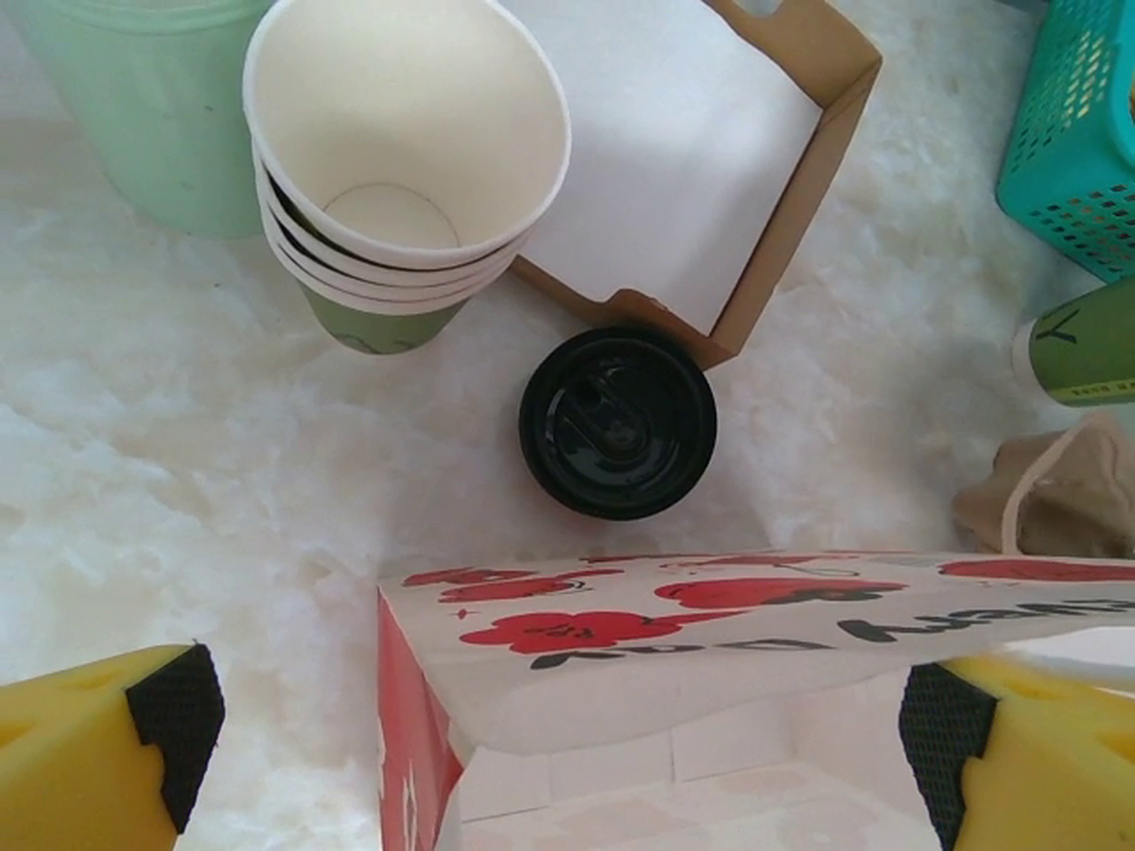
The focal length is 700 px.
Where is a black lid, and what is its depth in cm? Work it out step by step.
Location: (616, 408)
Endpoints: (520, 424), (715, 424)
Span in the image = 715 - 520 = 195 px
Real span: about 9.0 cm
Distance = focal length * real span / span in the image = 700 * 9.0 / 195 = 32.3 cm
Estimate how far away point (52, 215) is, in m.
0.301
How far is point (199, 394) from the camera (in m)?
0.307
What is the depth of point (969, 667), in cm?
8.5
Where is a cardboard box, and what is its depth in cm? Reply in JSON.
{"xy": [806, 36], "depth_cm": 39.3}
